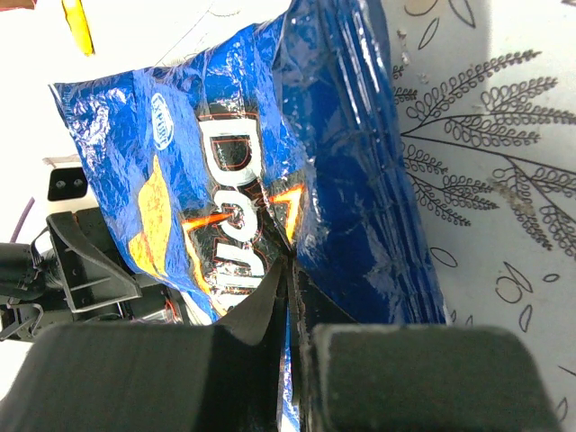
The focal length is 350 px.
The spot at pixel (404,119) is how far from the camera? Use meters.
0.087 meters

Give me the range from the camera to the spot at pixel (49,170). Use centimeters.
36.0 centimeters

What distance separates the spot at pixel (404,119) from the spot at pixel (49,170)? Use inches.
15.4 inches

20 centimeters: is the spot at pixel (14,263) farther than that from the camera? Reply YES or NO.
YES

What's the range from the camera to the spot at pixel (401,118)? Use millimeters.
88 millimeters

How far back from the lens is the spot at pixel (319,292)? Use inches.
3.9 inches

